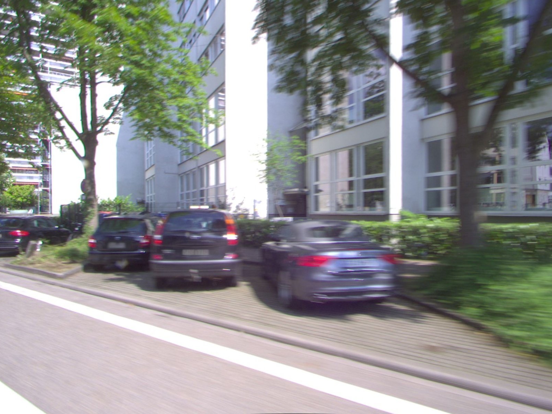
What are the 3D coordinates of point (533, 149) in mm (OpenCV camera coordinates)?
(12254, -2624, 15589)

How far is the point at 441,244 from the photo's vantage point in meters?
9.78

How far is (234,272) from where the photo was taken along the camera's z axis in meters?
6.60

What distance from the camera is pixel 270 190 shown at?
18.7 meters

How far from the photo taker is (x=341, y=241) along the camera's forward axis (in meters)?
5.40

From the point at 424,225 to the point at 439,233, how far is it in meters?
0.95

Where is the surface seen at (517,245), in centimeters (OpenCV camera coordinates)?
(636, 98, 861)

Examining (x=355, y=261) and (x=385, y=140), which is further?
(x=385, y=140)

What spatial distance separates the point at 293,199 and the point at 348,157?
12.5 feet

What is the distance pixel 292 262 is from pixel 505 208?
914 centimetres

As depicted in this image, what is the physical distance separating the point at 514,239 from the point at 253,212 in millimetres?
9486

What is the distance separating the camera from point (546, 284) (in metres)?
4.16

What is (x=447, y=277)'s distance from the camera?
5.66 meters

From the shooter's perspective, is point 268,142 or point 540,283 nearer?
point 540,283

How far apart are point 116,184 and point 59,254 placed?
75.6 ft

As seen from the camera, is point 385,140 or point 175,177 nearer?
point 385,140

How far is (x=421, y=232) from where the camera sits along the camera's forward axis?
10110 mm

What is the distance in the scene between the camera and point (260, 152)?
60.2 feet

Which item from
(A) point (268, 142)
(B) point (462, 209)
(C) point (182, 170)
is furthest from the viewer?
(C) point (182, 170)

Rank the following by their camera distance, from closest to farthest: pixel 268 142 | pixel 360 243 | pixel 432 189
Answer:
pixel 360 243 → pixel 432 189 → pixel 268 142

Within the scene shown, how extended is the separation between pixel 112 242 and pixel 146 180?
23938 mm

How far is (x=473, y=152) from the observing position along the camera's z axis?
19.0ft

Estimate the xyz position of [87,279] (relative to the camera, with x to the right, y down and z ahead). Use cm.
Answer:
(-427, 159, 788)
